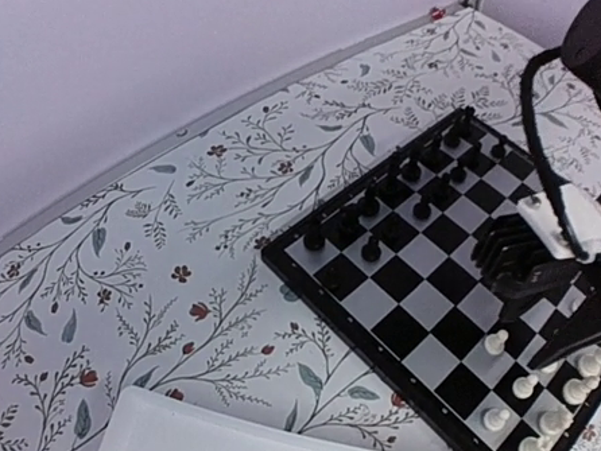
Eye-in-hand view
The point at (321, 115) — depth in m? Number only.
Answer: 0.492
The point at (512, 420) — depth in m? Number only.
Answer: 0.281
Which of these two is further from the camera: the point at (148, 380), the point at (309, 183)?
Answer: point at (309, 183)
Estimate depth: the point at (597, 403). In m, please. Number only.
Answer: 0.282
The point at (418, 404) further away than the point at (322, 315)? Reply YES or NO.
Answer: NO
